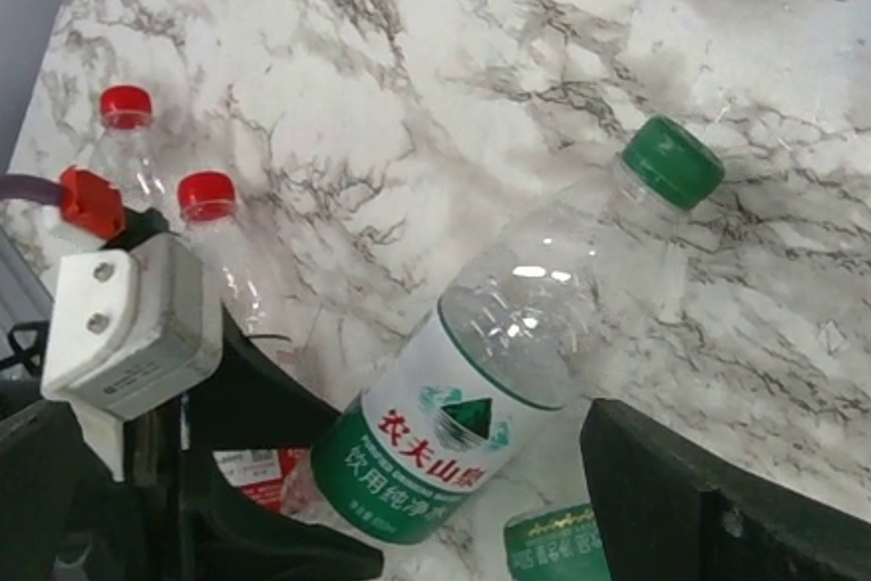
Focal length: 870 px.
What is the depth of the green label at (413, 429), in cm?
33.7
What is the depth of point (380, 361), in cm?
43.0
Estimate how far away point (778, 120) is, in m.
0.306
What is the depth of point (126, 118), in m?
0.536
